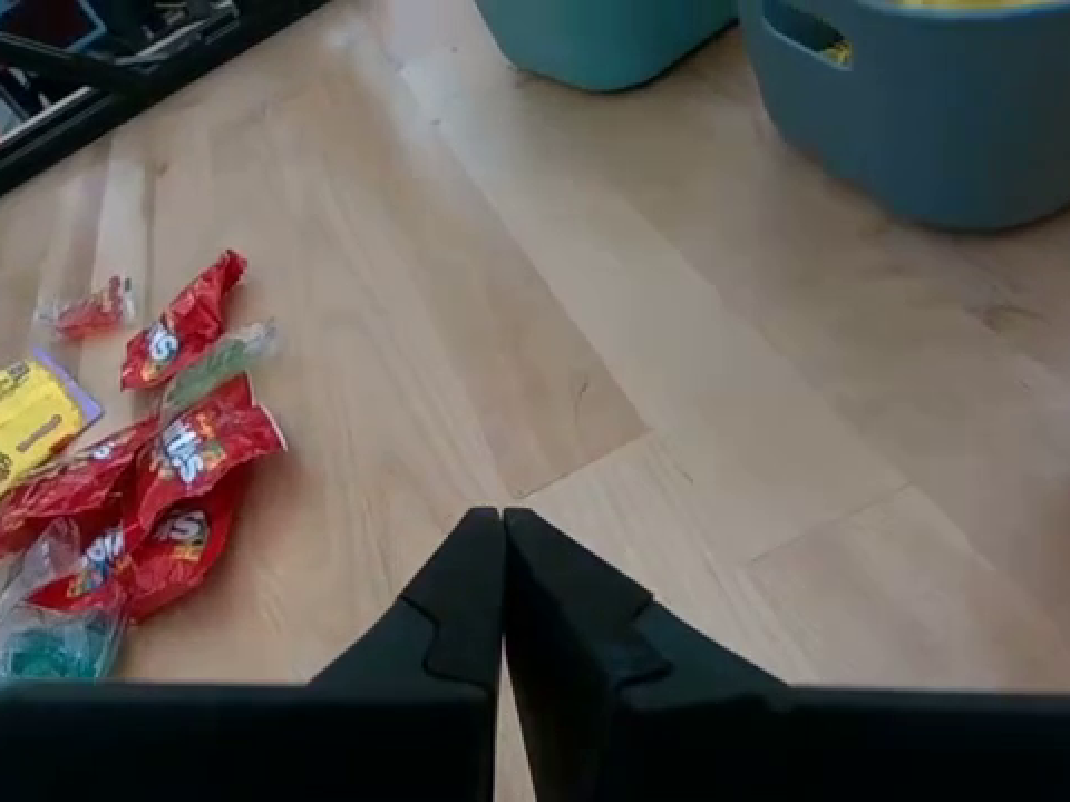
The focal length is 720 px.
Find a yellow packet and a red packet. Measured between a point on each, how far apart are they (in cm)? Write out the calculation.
Yellow packet: pixel (25, 411), depth: about 36.2 cm
Red packet: pixel (170, 344), depth: about 35.6 cm
Gap in the image plane: about 8.3 cm
Depth gap = 36.2 - 35.6 = 0.6 cm
Distance = sqrt(gap in the image plane^2 + depth gap^2) = sqrt(8.3^2 + 0.6^2) = 8.3 cm
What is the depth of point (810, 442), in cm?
20.1
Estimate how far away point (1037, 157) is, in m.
0.191
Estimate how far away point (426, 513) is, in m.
0.239
